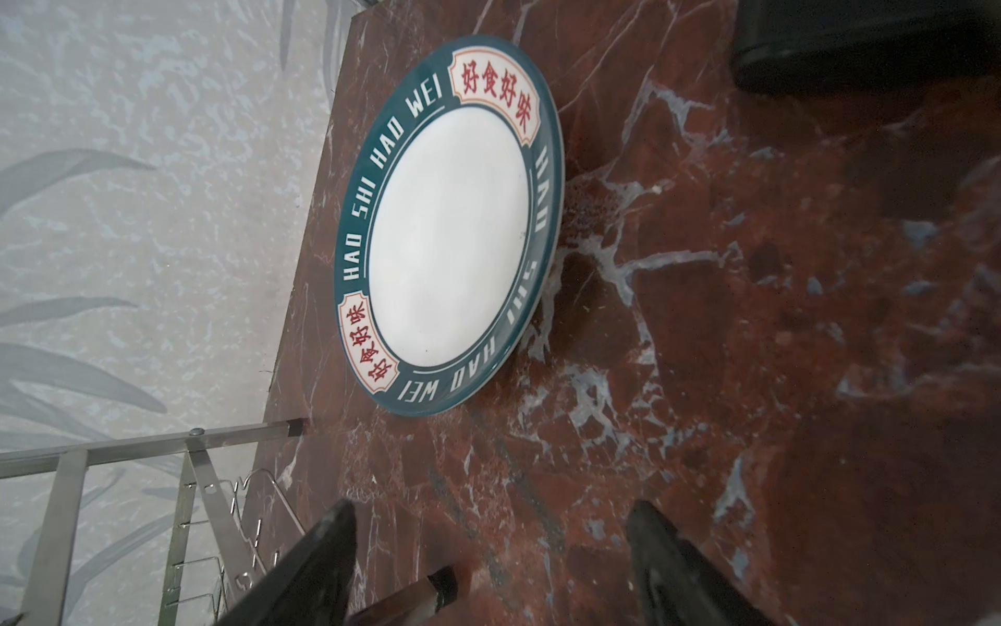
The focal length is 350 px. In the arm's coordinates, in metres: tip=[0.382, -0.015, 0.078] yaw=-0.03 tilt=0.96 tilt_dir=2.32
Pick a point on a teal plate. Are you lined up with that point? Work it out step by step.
Teal plate: at (477, 72)
Going straight down, the gripper lands at: (602, 469)
Offset right in the image ≈ -0.054 m
Offset up in the image ≈ 0.192 m
Image right, in the arm's axes = (cos(yaw), sin(yaw)) = (cos(-0.03), sin(-0.03)) = (1.000, -0.030)
Image up, in the arm's axes = (-sin(yaw), cos(yaw)) = (0.030, 1.000)
Move = offset right × image right + offset up × image up = -0.054 × (1.000, -0.030) + 0.192 × (0.030, 1.000) = (-0.048, 0.194) m
New position = tip + move = (0.382, -0.015) + (-0.048, 0.194) = (0.334, 0.179) m
Distance to move = √((-0.048)² + 0.194²) = 0.200 m
Lined up (within 0.02 m)? 0.200 ≥ 0.02, so no
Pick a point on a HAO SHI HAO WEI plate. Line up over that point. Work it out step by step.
HAO SHI HAO WEI plate: at (453, 203)
Going straight down, the gripper lands at: (602, 469)
Offset right in the image ≈ -0.086 m
Offset up in the image ≈ 0.133 m
Image right, in the arm's axes = (cos(yaw), sin(yaw)) = (cos(-0.03), sin(-0.03)) = (1.000, -0.030)
Image up, in the arm's axes = (-sin(yaw), cos(yaw)) = (0.030, 1.000)
Move = offset right × image right + offset up × image up = -0.086 × (1.000, -0.030) + 0.133 × (0.030, 1.000) = (-0.082, 0.136) m
New position = tip + move = (0.382, -0.015) + (-0.082, 0.136) = (0.300, 0.121) m
Distance to move = √((-0.082)² + 0.136²) = 0.159 m
Lined up before moving (within 0.02 m)? 0.159 ≥ 0.02, so no
